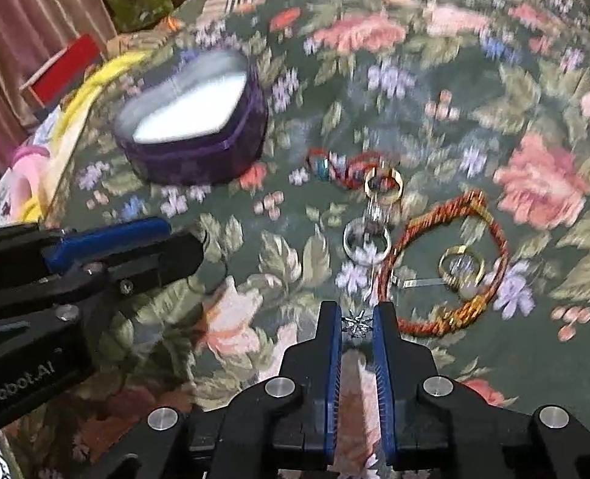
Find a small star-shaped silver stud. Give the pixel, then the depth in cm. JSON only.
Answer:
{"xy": [358, 324], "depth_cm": 13.8}

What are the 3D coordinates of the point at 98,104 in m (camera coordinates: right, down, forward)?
(-0.196, -0.126, 0.314)

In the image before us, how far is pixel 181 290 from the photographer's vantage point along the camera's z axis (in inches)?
6.64

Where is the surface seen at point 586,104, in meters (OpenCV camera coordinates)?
(0.154, -0.072, 0.147)

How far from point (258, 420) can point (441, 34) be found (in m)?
0.244

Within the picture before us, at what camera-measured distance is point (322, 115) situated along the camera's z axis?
0.209 metres

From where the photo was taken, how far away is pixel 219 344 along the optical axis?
14.7cm

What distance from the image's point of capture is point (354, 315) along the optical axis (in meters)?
0.143

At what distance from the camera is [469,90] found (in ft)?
0.577

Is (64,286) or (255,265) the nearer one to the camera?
(64,286)

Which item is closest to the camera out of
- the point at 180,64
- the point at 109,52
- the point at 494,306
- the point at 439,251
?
the point at 494,306

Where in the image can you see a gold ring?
(383,183)

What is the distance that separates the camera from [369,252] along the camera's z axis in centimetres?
15.8

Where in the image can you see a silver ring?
(367, 242)

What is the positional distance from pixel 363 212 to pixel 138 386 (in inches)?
5.09

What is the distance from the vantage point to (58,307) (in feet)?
0.289

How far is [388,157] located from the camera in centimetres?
18.7

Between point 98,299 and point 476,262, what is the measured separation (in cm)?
14.0

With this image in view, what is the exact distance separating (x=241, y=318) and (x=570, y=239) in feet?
0.461

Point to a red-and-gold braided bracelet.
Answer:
(465,315)

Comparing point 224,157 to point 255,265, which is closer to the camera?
point 255,265
